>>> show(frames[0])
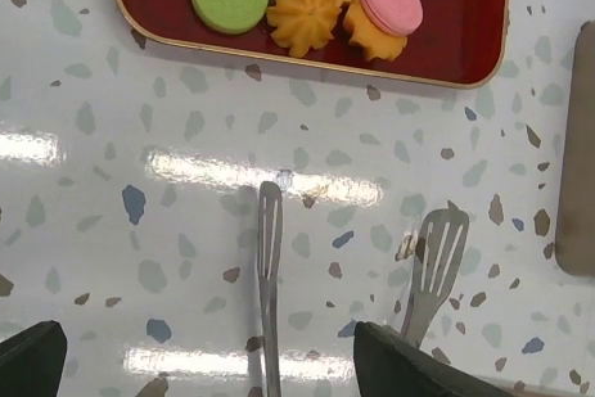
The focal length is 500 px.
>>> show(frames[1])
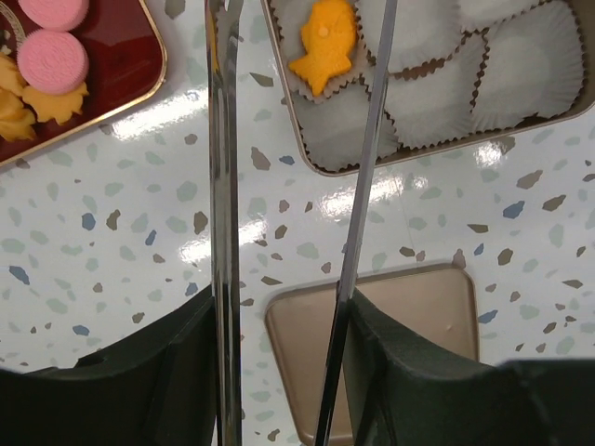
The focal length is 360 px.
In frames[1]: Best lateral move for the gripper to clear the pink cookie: right.
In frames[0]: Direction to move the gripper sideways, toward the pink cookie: right.
